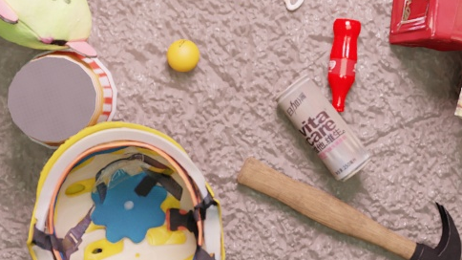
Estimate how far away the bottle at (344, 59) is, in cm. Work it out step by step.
Edge pixels: (348, 18), (336, 111)
Real span ≈ 12.0 cm
Span in pixels = √((348 − 336)² + (111 − 18)²) = 94 px
Focal length ≈ 880 px
Distance = focal length × real span ÷ span in pixels = 880 × 12.0 ÷ 94 = 112.3 cm
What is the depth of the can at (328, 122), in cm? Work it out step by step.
Edge pixels: (289, 85), (358, 172)
Real span ≈ 13.9 cm
Span in pixels = √((358 − 289)² + (172 − 85)²) = 111 px
Distance = focal length × real span ÷ span in pixels = 880 × 13.9 ÷ 111 = 110.2 cm
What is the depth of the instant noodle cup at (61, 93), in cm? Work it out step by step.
Edge pixels: (7, 97), (116, 97)
Real span ≈ 12.6 cm
Span in pixels = 116 − 7 = 109 px
Distance = focal length × real span ÷ span in pixels = 880 × 12.6 ÷ 109 = 101.7 cm
